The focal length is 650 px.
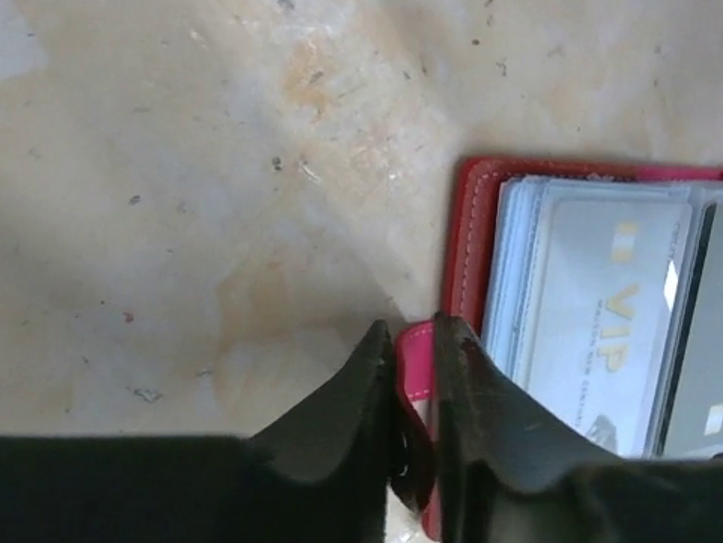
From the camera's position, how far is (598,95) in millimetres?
168

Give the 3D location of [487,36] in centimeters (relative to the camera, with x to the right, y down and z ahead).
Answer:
(3.0, -5.5, 14.9)

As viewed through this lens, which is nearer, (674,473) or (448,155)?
(674,473)

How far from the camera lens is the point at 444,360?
122 millimetres

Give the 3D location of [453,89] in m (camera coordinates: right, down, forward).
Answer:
(0.021, -0.042, 0.149)

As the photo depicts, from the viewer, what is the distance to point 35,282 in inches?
4.82

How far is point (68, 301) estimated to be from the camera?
0.126m

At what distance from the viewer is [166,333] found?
13.5 centimetres

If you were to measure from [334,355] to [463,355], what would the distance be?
0.134ft

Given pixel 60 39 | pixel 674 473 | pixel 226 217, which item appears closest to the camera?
pixel 674 473

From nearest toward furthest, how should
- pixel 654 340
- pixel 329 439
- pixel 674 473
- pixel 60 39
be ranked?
pixel 674 473, pixel 329 439, pixel 60 39, pixel 654 340

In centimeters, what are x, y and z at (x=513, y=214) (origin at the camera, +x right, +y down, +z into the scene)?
(3.7, -1.4, 15.4)

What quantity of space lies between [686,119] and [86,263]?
0.166 metres

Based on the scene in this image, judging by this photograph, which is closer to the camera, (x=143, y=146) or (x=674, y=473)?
(x=674, y=473)

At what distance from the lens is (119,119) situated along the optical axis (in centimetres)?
12.1

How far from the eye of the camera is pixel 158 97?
0.402 feet

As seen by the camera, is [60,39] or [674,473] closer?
[674,473]

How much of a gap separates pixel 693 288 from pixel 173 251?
15.1 centimetres

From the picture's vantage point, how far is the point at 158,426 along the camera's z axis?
140mm

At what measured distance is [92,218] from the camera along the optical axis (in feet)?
0.405

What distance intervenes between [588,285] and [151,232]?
0.361ft

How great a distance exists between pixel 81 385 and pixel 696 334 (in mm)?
173
